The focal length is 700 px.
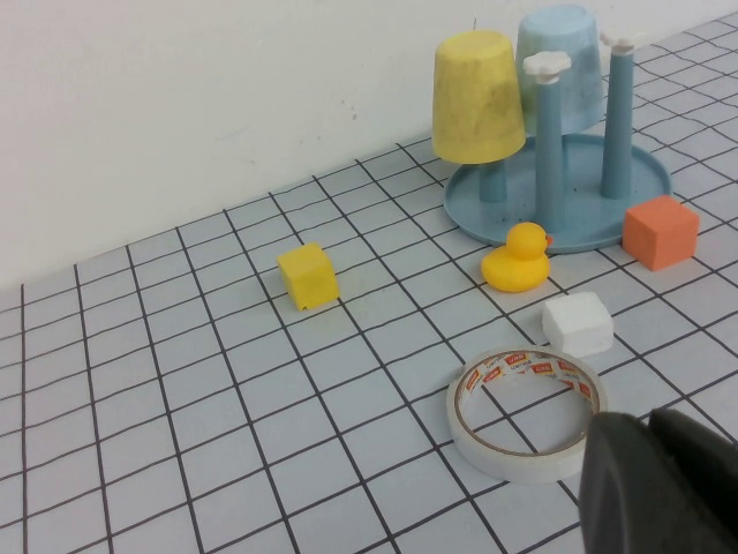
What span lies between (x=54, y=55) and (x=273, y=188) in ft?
0.745

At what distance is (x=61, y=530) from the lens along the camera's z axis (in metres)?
0.415

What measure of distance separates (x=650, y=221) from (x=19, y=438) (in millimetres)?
464

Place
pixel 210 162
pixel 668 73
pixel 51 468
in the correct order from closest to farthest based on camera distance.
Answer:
1. pixel 51 468
2. pixel 210 162
3. pixel 668 73

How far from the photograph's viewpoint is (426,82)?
72.1 cm

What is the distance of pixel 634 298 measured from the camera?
0.492 m

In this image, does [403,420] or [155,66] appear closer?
[403,420]

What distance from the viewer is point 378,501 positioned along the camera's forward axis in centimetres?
39.4

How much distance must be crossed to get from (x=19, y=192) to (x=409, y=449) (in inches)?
16.23

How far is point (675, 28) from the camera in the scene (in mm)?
840

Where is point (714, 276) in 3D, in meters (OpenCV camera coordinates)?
(0.241, -0.005, 0.497)

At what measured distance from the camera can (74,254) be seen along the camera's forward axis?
0.652m

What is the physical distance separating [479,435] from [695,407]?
125 millimetres

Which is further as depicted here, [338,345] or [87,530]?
[338,345]

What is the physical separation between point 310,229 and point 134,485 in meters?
0.282

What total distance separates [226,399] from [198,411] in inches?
0.77

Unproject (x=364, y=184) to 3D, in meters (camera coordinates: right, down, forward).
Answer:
(-0.006, -0.098, 0.687)

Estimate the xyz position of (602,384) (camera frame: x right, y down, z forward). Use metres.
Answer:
(0.135, 0.059, 0.411)

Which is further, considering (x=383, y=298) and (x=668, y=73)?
(x=668, y=73)

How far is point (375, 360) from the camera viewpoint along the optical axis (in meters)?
0.485

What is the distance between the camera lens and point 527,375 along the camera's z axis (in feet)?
1.477

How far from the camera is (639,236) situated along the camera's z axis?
0.512 metres

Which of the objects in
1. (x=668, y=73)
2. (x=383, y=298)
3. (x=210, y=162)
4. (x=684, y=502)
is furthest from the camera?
(x=668, y=73)
